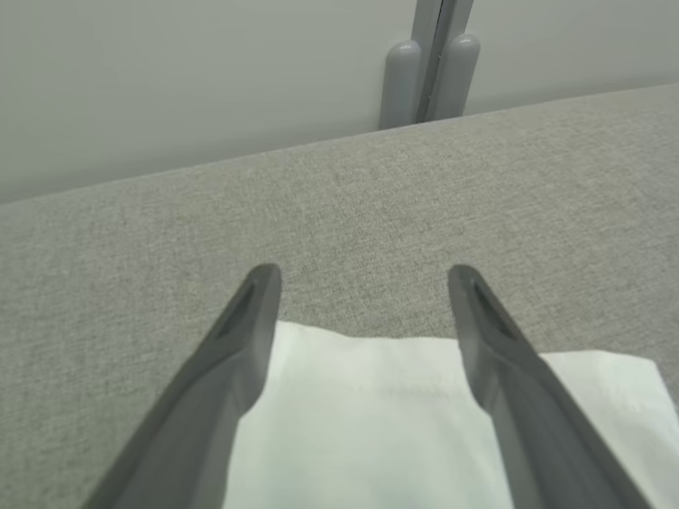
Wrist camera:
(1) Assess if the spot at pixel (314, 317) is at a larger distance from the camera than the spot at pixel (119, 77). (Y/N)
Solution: N
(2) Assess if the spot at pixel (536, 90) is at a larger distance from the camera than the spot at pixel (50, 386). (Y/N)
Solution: Y
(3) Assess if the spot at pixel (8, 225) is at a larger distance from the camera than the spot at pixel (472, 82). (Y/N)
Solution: N
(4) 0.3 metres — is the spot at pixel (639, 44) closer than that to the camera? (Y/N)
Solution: N
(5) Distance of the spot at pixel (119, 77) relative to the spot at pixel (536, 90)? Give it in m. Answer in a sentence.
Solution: The spot at pixel (119, 77) lies at a distance from the spot at pixel (536, 90) of about 0.472 metres.
